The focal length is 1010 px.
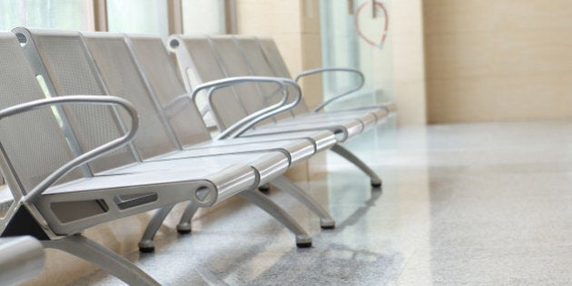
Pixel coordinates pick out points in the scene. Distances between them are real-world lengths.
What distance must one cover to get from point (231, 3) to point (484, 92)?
7.21 metres

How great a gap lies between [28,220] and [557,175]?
14.8 feet

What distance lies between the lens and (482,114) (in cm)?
1368

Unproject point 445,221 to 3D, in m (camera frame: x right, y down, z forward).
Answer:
(0.79, 0.38, 4.98)

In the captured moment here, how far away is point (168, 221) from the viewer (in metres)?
5.12

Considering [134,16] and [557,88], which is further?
[557,88]

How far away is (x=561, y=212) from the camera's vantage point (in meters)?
5.10

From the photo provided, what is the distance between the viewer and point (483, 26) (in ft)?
44.7

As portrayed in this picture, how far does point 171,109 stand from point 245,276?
0.95 meters

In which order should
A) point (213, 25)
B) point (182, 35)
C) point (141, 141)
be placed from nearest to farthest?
point (141, 141), point (182, 35), point (213, 25)

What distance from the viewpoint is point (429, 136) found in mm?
10836

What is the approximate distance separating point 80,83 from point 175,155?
51 centimetres

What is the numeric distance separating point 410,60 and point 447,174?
618 cm

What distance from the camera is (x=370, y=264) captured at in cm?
397

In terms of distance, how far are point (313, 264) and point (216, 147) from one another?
0.66m

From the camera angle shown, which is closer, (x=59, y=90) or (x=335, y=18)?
(x=59, y=90)

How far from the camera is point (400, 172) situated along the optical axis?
737 centimetres

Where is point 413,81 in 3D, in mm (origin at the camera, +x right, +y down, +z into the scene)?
(1646, -797, 13039)

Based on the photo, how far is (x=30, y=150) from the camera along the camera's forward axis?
3.12 meters

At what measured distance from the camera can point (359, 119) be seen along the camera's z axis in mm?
5621

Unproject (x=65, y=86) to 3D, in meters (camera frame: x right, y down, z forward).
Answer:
(-0.79, -0.20, 3.65)

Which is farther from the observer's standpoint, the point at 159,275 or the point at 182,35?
the point at 182,35

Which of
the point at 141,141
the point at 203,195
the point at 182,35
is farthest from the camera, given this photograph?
the point at 182,35
